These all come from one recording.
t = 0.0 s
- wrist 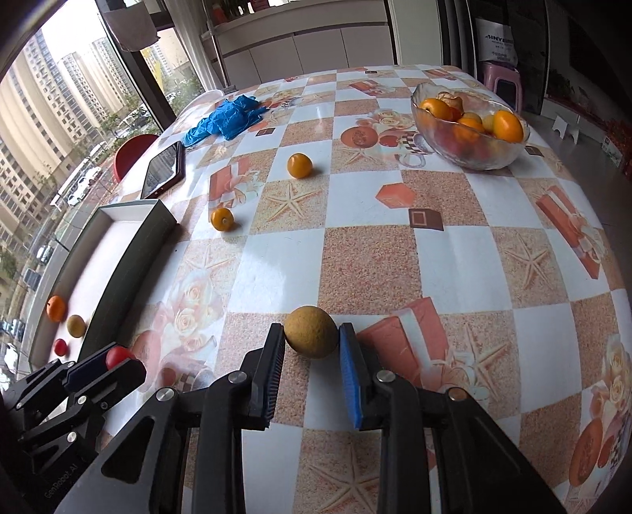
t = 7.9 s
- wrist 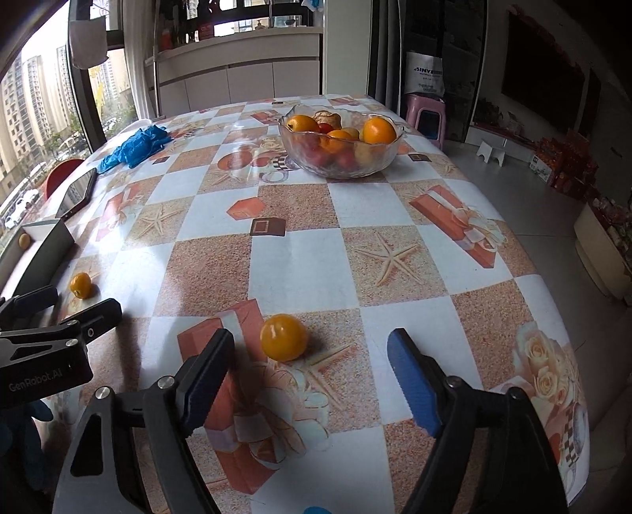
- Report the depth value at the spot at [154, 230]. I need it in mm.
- 179 millimetres
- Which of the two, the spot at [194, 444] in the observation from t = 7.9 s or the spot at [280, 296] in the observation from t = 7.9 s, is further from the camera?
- The spot at [280, 296] in the observation from t = 7.9 s
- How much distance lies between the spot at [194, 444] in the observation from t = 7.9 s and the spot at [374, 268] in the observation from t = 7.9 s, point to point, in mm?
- 145 millimetres
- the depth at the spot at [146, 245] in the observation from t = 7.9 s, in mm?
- 167 millimetres
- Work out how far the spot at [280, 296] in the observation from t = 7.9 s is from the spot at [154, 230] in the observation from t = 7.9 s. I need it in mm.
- 135 millimetres
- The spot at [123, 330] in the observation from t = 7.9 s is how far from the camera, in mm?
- 119 millimetres
